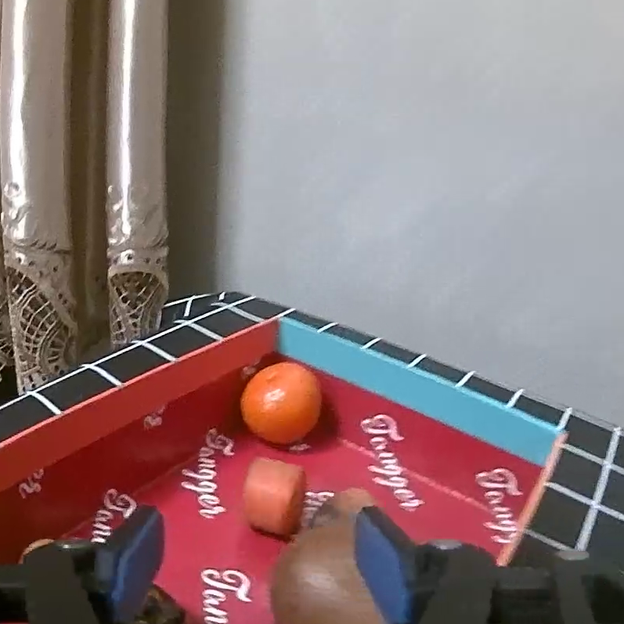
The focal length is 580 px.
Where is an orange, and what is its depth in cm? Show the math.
Position in the image: (279, 402)
Edge pixels: (252, 432), (312, 372)
Span in the image = √((312 − 252)² + (432 − 372)²) = 85 px
Real span ≈ 4.4 cm
Distance = focal length × real span ÷ span in the image = 580 × 4.4 ÷ 85 = 30.0 cm
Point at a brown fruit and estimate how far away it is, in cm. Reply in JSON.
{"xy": [319, 596], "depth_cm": 18.1}
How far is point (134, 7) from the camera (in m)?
0.421
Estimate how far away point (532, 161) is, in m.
0.364
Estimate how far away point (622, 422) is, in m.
0.379
